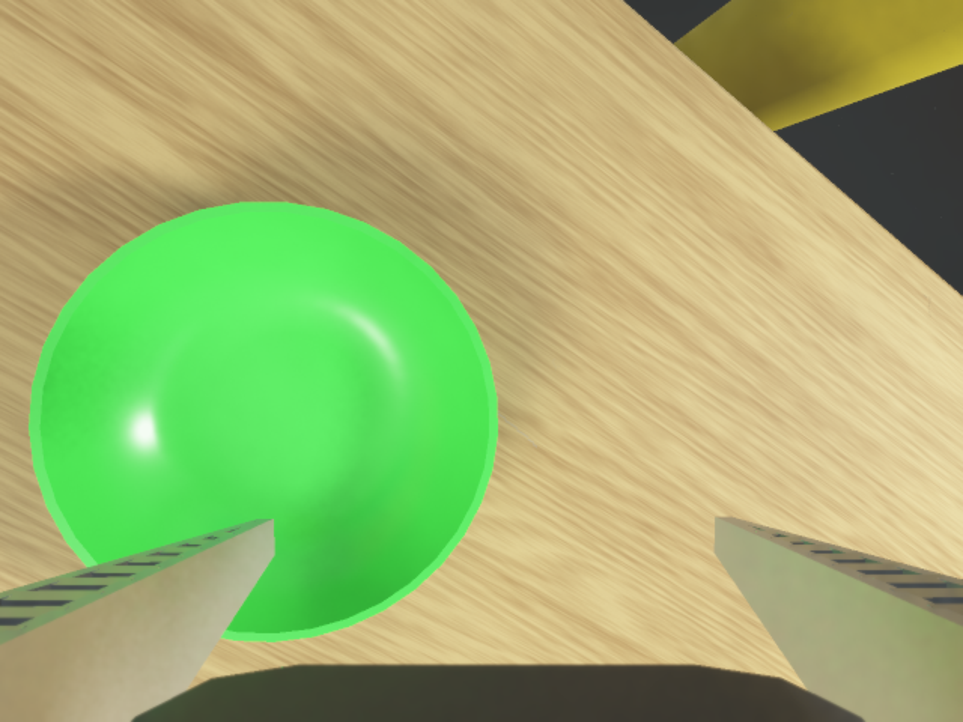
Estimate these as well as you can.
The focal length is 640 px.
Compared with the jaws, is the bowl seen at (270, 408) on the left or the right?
left
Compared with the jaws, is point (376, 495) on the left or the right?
left
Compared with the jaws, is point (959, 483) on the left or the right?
right
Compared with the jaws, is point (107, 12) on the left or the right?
left
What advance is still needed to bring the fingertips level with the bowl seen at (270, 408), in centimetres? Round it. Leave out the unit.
9
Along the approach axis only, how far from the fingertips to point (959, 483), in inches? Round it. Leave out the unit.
6
